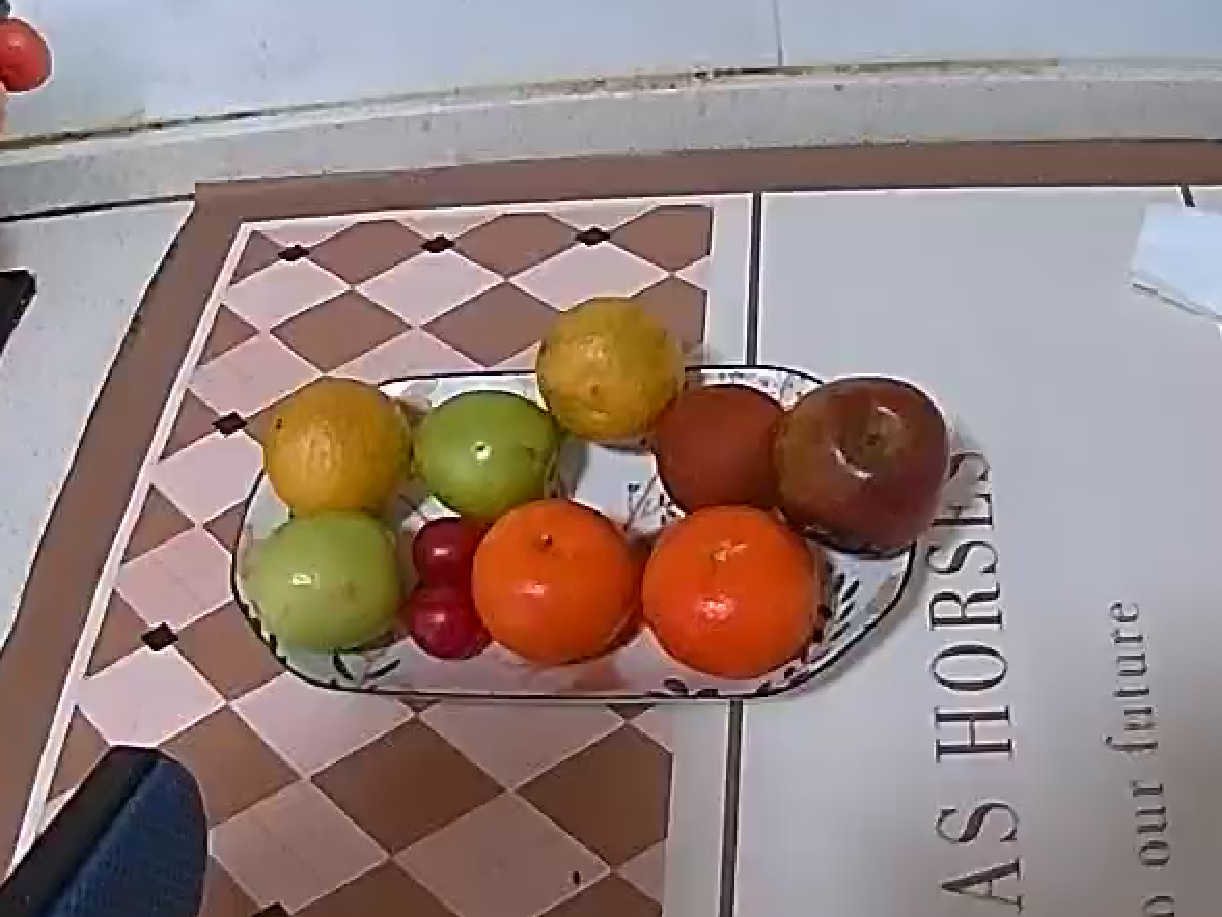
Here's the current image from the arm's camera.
> Of the crumpled tissue at column 1214, row 254 and the brownish-red fruit at column 720, row 445, how many sit further left in the photo than the brownish-red fruit at column 720, row 445: none or one?
A: none
B: one
A
> If you faced the camera, which of your ears, left or right, would be farther from the crumpled tissue at column 1214, row 254?
A: left
B: right
B
> If the image is split into two equal columns numbered 0 and 1 from the right, which holds the oval plate at column 857, row 608, column 1 or column 0?
A: column 1
B: column 0
B
> A vertical line starts at the photo's centre and slides sideways. To reach a side edge without ever crossing the dark red apple at column 866, row 461, which way should it slide, right or left?
A: right
B: left
B
